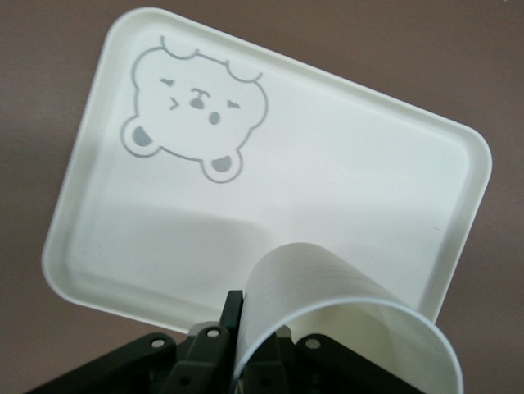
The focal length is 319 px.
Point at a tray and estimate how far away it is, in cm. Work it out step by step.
Pixel: (327, 189)
Edge pixels: (75, 143), (458, 258)
Apparent span = √((458 - 75)² + (258 - 143)²) = 400 px
Real span ≈ 30.8 cm
Depth = focal length × real span / apparent span = 319 × 30.8 / 400 = 24.6 cm
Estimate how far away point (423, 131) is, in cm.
25.3
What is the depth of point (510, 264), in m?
0.272
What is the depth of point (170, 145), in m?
0.238
